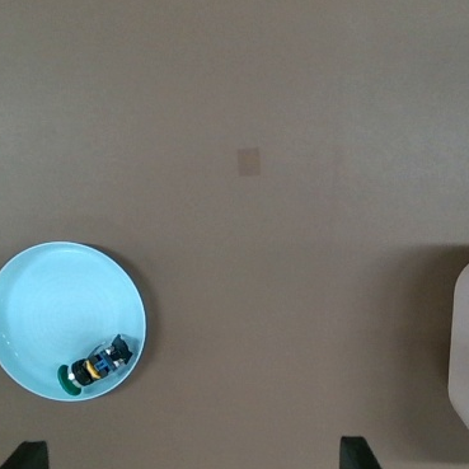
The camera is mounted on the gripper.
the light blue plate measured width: 0.185 m
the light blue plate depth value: 0.569 m
